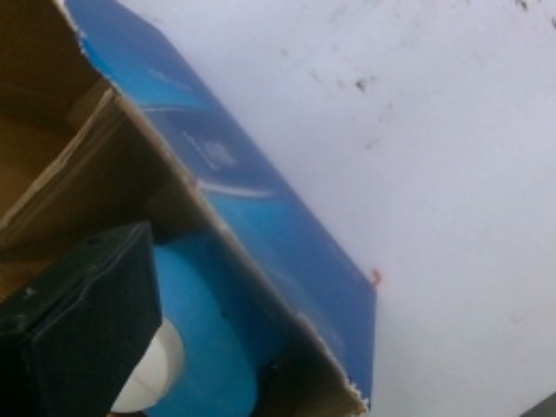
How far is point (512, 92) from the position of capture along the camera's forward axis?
0.972 feet

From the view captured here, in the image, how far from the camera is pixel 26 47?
277mm

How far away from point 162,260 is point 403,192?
7.59 inches

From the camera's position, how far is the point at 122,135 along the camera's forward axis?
0.678 ft

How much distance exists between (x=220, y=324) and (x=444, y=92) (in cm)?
22.2

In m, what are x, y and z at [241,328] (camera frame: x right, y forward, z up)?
(-0.014, 0.186, -0.048)

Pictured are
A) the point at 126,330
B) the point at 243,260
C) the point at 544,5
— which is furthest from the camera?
the point at 544,5

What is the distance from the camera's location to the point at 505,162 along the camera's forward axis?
0.302 meters

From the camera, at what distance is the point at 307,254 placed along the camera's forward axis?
0.795 feet

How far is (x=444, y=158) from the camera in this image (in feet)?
1.016

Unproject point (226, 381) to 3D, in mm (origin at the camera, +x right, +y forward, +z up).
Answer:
(-19, 180, -67)

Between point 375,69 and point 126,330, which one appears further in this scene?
point 375,69

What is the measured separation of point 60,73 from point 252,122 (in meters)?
0.128

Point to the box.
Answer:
[241,179]

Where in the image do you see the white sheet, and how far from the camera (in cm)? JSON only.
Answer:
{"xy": [510, 132], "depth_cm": 29.9}

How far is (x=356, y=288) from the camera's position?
28.3cm

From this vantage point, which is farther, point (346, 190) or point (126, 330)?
point (346, 190)

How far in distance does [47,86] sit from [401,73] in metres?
0.235

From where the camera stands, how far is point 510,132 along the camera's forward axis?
299mm
